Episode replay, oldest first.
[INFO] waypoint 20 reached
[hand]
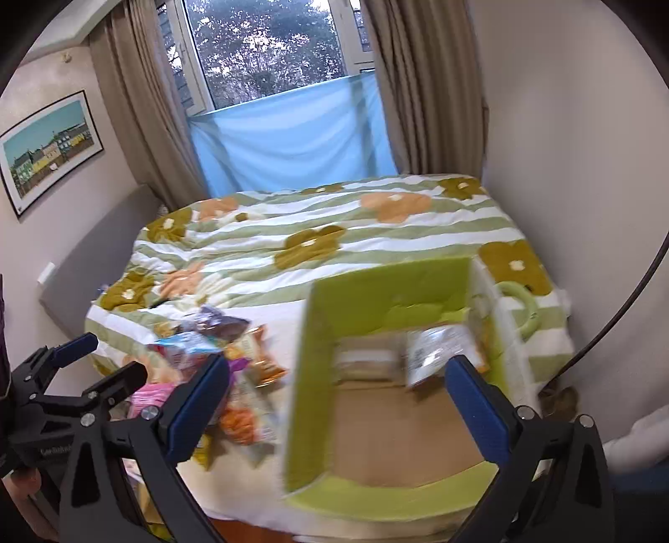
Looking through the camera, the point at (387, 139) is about 135.4 centimetres away.
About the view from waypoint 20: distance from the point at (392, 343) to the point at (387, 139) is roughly 139.6 centimetres
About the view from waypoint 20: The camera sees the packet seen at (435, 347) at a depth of 30.9 centimetres.
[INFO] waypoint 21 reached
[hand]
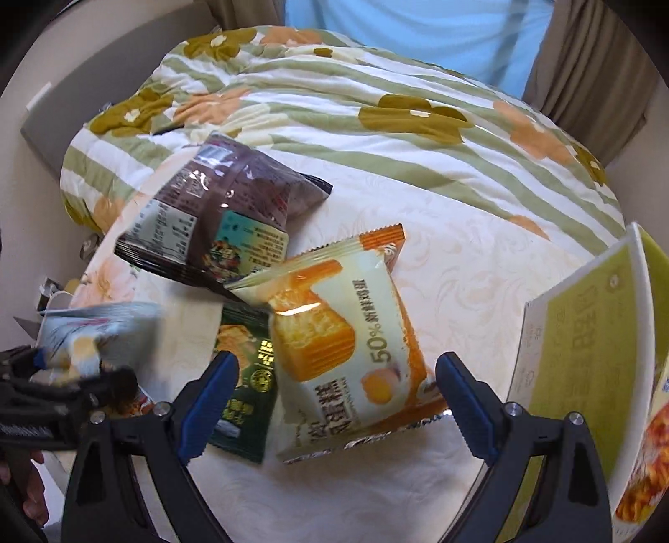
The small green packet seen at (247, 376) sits 14.4 centimetres from the camera.
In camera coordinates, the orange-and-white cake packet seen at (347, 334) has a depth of 10.6 centimetres.
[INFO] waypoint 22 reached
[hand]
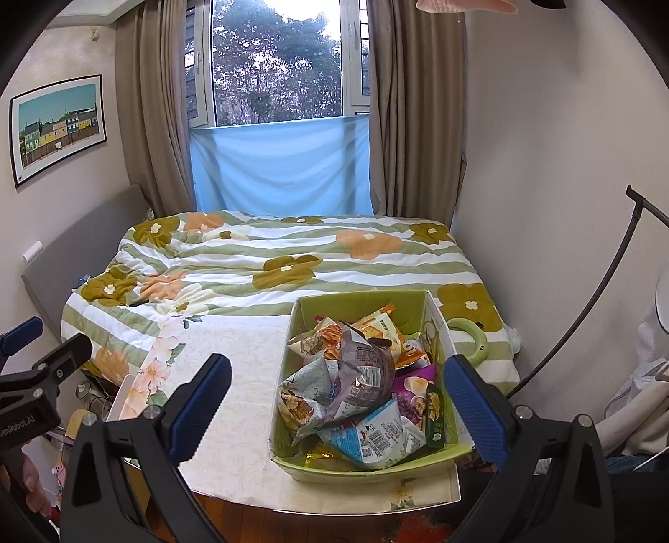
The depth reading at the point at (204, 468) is 31.2 centimetres.
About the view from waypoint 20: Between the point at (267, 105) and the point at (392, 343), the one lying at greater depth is the point at (267, 105).
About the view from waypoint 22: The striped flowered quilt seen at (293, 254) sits 112.5 centimetres from the camera.
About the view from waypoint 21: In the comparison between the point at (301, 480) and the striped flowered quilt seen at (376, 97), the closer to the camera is the point at (301, 480).
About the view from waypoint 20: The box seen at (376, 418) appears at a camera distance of 32.9 centimetres.
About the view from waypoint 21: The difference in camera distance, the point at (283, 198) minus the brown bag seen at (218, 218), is 2.5 centimetres.
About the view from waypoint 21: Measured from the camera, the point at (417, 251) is 18.5 centimetres away.
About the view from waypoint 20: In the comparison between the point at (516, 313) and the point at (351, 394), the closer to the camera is the point at (351, 394).
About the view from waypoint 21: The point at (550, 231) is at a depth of 40.9 centimetres.
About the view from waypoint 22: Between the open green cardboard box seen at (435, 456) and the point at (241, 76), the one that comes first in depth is the open green cardboard box seen at (435, 456).
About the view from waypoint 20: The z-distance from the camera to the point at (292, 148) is 141.8 centimetres.
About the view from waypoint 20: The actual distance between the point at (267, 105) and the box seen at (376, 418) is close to 161.8 centimetres.
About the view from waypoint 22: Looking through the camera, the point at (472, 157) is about 112.5 centimetres away.
